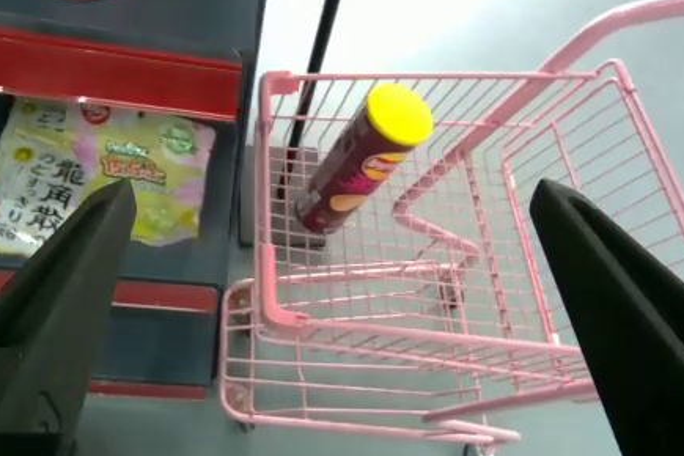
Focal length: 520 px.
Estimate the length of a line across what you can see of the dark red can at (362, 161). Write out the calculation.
Real size ≈ 6.4 cm
Opposite edges: (339, 138), (382, 182)
Size in pixels = √((382 − 339)² + (182 − 138)²) = 62 px
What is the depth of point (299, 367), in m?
1.132
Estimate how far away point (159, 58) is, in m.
0.319
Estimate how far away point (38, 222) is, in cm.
66.9
